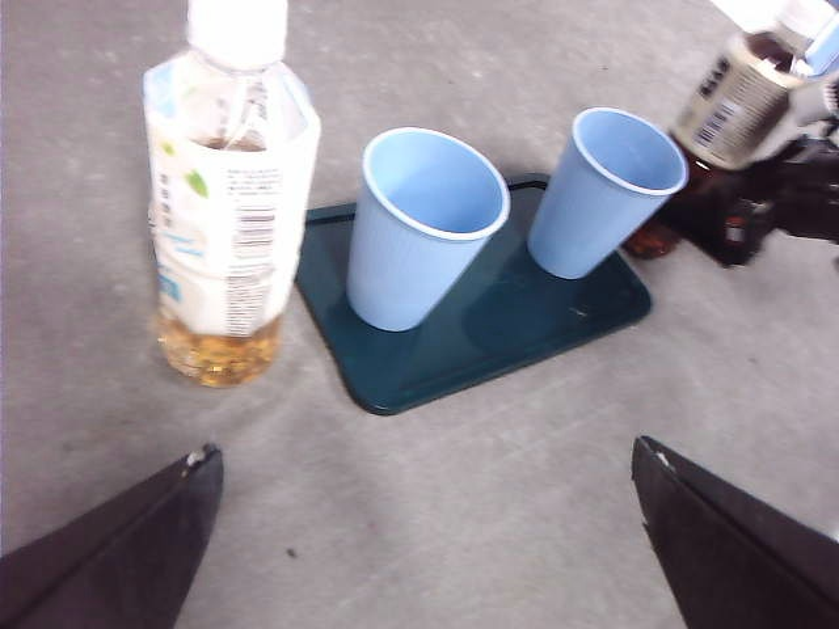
As the image shows it, is the tray at x=507, y=315 left or right of the label at x=741, y=98? Answer: left
If you use the label at x=741, y=98 as a reference, is the bottle at x=231, y=118 on the left or the right in the photo? Answer: left
Which sideways direction should the gripper take to stay clear of the blue cup at x=619, y=184? Answer: left
i need to know: does the bottle at x=231, y=118 go farther from the camera or closer to the camera when it's moved to the tray at x=507, y=315? Answer: farther
The label at x=741, y=98 stays where it is. Does the tray at x=507, y=315 need to move up or down in the image to get there? Answer: up
Image question: is the blue cup at x=619, y=184 up or down from the tray at x=507, y=315? Answer: up
The bottle at x=231, y=118 stays where it is. Does the tray at x=507, y=315 need to move up or down in the image to get there? Answer: up
